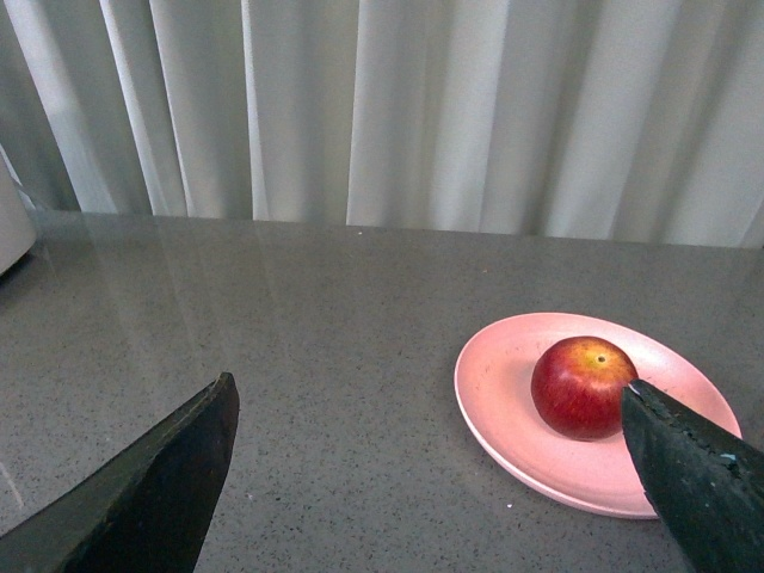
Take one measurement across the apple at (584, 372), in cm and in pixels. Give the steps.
Real size ≈ 8.1 cm
Edges: (564, 434), (597, 337)
Size in the image = √((597 - 564)² + (434 - 337)²) = 102 px
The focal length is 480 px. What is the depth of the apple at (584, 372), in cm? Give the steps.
Depth = focal length · real size / size in the image = 480 · 8.1 / 102 = 38.1 cm
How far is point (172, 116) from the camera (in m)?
0.674
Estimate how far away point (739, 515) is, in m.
0.071
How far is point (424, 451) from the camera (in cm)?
37.8
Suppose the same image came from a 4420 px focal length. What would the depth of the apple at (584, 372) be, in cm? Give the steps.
Depth = focal length · real size / size in the image = 4420 · 8.1 / 102 = 351.0 cm
